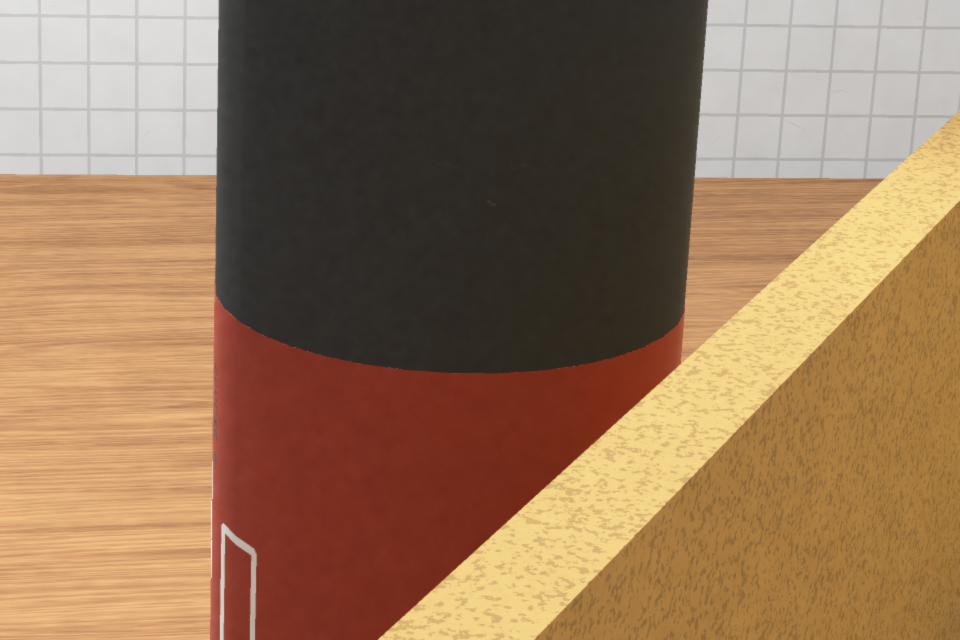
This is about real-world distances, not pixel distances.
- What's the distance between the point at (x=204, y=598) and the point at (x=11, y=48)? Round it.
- 1.2 metres
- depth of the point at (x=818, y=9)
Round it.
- 3.2 metres
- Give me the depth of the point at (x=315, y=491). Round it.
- 0.5 metres
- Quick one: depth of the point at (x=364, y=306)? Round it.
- 0.4 metres
